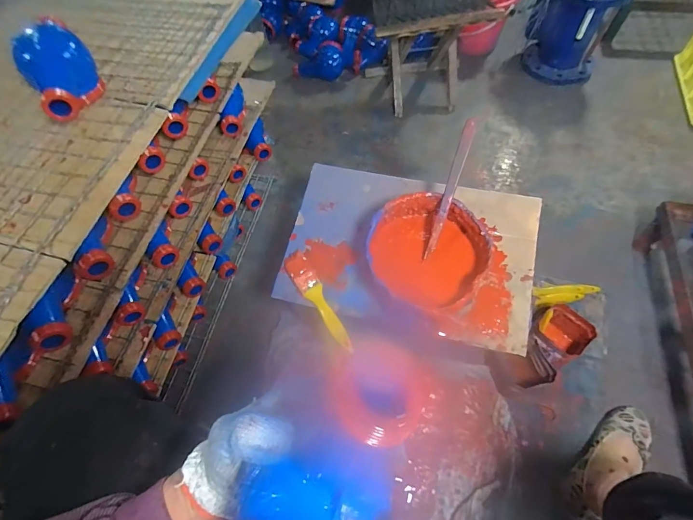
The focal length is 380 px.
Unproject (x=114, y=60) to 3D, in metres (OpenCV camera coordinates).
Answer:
(-0.382, -0.328, 0.628)

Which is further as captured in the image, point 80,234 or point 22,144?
point 22,144

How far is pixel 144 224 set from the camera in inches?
24.15

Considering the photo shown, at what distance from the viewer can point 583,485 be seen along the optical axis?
588 millimetres

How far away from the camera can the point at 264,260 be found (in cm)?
91.6

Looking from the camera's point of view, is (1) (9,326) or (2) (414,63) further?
(2) (414,63)

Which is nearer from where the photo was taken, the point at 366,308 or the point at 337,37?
the point at 366,308

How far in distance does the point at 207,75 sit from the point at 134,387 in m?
0.523

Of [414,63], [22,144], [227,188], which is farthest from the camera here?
[414,63]

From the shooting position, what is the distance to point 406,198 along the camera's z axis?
54.3 centimetres

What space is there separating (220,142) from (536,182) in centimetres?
76.5

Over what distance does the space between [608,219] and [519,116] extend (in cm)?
38.0

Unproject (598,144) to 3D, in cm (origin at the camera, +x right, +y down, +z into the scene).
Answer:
(68.0, -31.2, 103.2)

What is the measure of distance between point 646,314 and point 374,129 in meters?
0.781

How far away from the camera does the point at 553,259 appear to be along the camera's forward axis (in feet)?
2.864

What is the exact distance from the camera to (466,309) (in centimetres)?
55.5

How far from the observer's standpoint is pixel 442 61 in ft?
3.650

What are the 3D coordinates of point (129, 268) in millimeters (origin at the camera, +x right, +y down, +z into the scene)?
(-323, 13, 567)

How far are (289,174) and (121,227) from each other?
1.661 feet

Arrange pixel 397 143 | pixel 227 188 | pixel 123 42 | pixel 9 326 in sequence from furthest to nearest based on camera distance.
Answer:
pixel 397 143
pixel 227 188
pixel 123 42
pixel 9 326

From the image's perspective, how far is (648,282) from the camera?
2.699ft

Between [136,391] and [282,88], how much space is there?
42.68 inches

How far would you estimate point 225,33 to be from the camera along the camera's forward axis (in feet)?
2.224
